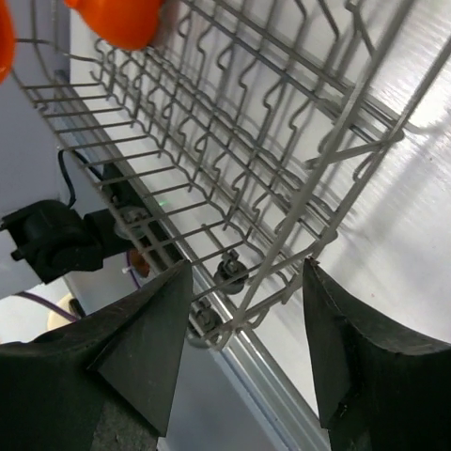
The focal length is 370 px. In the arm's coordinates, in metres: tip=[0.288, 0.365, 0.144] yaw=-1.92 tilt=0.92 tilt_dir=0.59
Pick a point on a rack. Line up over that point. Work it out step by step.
Rack: pixel (231, 117)
Going straight down, the gripper lands at: (400, 201)
Gap right in the image ≈ -0.155 m
Gap up in the image ≈ 0.038 m
Image right, in the arm's axes = (cos(yaw), sin(yaw)) = (cos(-1.92), sin(-1.92)) = (-0.342, -0.940)
Image up, in the arm's axes = (-sin(yaw), cos(yaw)) = (0.940, -0.342)
Move = gap right × image right + gap up × image up = -0.155 × (-0.342, -0.940) + 0.038 × (0.940, -0.342) = (0.089, 0.133) m
Target = tip + move = (0.288, 0.365) + (0.089, 0.133) = (0.377, 0.498) m
Distance to move = √(0.089² + 0.133²) = 0.160 m
Already lined up (within 0.02 m)? 0.160 ≥ 0.02, so no
